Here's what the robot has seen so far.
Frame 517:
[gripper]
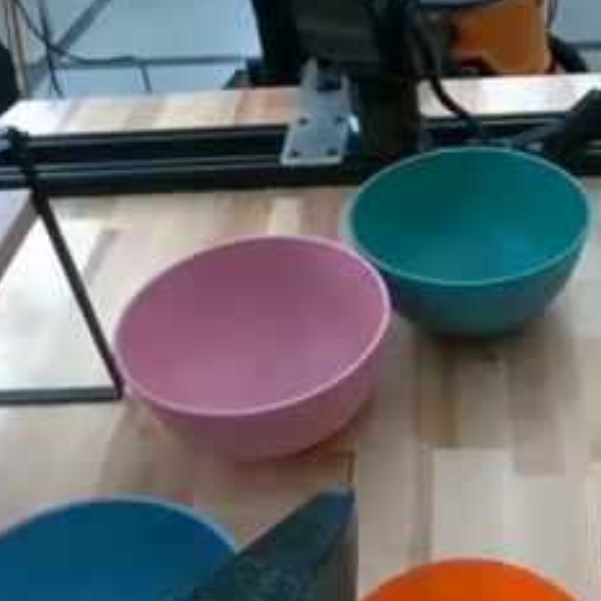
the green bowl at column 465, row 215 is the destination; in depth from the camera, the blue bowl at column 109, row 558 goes farther
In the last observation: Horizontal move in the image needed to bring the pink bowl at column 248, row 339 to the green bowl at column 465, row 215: right.
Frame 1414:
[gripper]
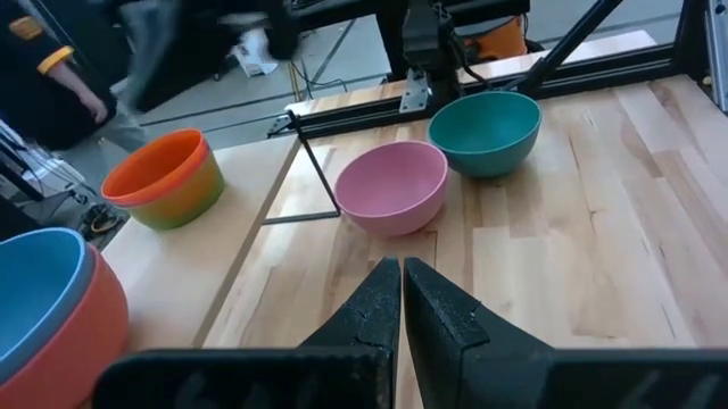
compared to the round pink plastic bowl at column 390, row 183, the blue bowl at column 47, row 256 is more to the left in this shot.
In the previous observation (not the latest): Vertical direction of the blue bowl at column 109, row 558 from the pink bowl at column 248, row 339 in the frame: down
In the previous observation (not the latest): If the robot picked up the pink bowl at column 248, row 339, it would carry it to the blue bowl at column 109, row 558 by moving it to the left in the frame.
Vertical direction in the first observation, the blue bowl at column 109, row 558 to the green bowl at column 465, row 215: up.
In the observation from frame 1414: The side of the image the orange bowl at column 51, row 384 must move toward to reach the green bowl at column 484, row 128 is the right.
